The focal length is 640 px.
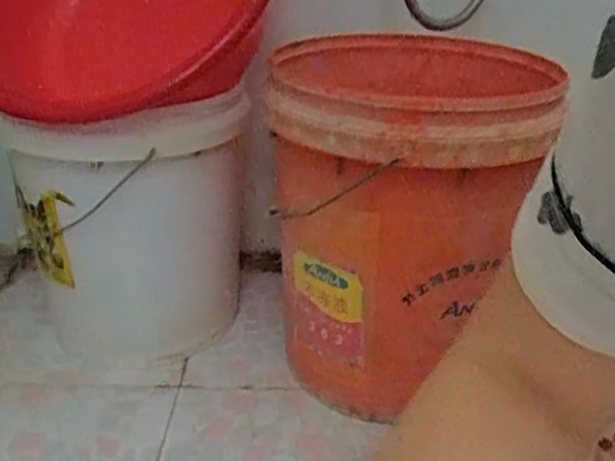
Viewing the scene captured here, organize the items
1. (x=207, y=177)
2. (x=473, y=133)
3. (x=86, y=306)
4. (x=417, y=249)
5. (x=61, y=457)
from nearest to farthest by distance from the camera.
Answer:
(x=473, y=133)
(x=417, y=249)
(x=61, y=457)
(x=207, y=177)
(x=86, y=306)

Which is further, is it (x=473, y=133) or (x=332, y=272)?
(x=332, y=272)

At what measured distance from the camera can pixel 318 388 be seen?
0.730m

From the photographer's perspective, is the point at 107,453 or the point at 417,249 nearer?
the point at 417,249

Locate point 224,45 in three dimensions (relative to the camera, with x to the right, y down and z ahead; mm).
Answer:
(-77, -171, 598)

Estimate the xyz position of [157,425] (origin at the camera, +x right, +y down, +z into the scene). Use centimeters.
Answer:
(-16.2, 21.1, 70.3)

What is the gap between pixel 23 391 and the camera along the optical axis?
0.743m

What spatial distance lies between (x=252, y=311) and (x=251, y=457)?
26.6 centimetres

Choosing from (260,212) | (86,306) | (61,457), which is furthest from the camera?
(260,212)

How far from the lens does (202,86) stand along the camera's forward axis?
638 millimetres

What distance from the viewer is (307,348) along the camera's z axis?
28.35 inches

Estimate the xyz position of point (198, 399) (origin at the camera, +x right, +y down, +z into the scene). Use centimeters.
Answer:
(-12.4, 19.3, 74.1)

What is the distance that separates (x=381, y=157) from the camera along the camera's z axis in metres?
0.540

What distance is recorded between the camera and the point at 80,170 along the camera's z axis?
63.2 cm

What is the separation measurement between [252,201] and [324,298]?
0.281m

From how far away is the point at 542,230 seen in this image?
0.865ft

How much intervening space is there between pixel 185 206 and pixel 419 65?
329mm

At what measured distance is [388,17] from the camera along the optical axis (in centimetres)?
100.9

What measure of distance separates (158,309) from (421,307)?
0.415 meters

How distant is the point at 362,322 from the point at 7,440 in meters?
0.385

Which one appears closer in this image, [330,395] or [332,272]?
[332,272]

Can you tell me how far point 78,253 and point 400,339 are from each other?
377mm

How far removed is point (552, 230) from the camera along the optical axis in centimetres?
25.7
